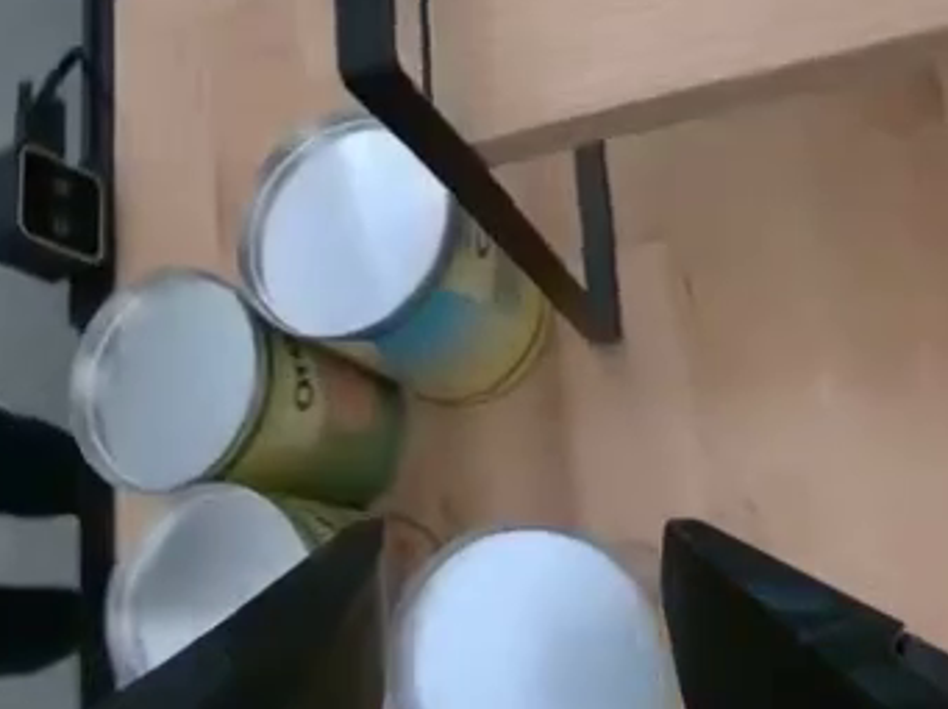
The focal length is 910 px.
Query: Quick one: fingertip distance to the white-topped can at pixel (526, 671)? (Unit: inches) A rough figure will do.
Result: 4 inches
